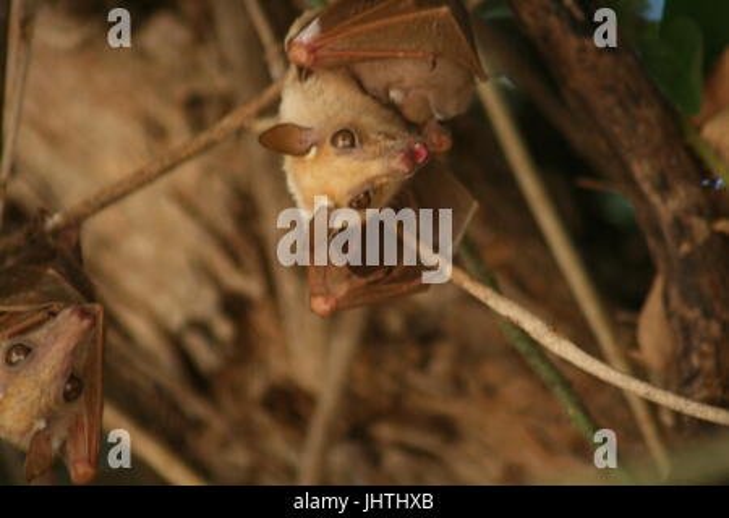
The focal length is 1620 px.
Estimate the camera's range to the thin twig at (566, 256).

64.8cm.

